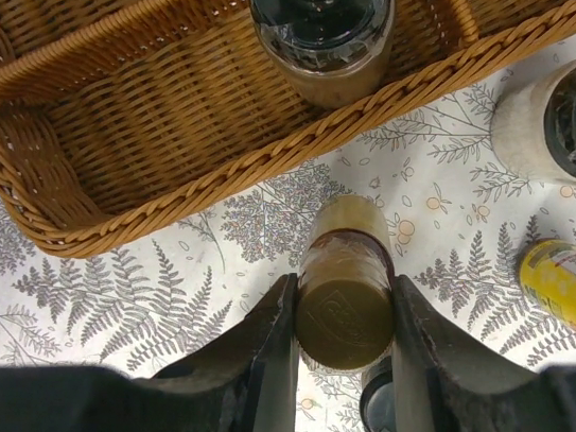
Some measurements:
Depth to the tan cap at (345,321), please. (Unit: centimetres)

9.9 centimetres.

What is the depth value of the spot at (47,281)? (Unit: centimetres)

35.0 centimetres.

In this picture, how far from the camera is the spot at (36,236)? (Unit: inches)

10.8 inches.

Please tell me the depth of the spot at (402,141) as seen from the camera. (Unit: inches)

11.6 inches.

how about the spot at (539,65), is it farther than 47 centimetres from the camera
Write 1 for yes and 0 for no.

0

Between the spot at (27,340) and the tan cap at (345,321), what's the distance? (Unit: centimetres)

33.5 centimetres.

